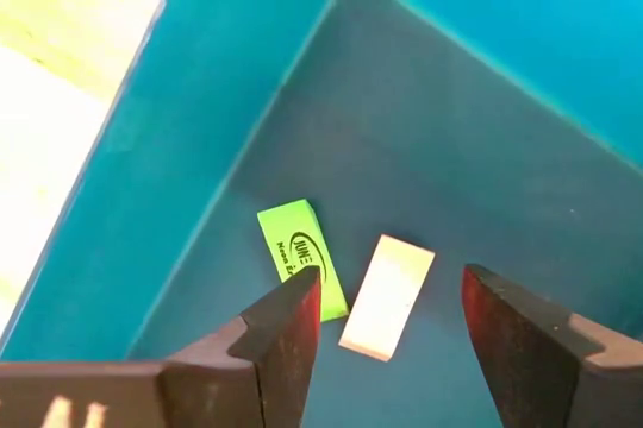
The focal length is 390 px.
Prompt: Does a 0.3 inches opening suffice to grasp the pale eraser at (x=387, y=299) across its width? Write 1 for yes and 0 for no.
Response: 0

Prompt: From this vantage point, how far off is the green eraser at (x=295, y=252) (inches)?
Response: 6 inches

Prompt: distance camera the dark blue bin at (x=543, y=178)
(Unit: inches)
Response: 5 inches

